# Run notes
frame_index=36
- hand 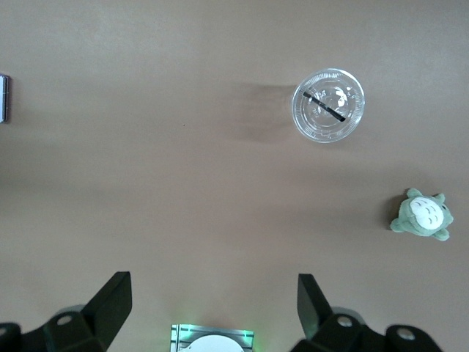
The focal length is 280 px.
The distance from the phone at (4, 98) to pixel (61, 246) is 31 cm.
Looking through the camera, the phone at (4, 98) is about 50 cm away.
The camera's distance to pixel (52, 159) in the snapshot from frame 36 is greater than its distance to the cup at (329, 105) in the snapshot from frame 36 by 16 cm.
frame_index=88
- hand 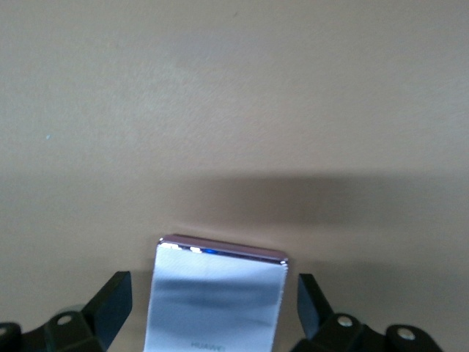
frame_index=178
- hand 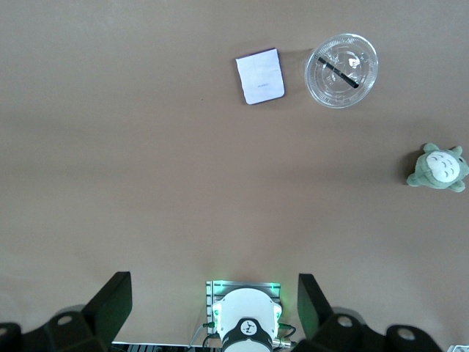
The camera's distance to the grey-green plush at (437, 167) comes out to 53 cm.
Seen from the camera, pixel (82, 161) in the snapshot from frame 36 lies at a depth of 55 cm.
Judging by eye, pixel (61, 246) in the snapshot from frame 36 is 60 cm from the camera.
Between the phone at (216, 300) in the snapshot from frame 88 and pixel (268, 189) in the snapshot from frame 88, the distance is 7 cm.
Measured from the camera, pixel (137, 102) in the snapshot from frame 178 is 55 cm away.
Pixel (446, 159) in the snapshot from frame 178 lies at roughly 53 cm from the camera.
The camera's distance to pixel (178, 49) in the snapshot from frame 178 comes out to 51 cm.
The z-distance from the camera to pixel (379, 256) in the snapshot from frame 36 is 61 cm.
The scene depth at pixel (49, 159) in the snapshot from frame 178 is 61 cm.
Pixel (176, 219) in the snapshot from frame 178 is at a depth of 66 cm.
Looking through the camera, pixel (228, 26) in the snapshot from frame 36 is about 48 cm away.
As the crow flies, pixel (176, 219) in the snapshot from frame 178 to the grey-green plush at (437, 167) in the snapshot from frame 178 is 55 cm.
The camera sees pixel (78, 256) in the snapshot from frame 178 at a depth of 72 cm.
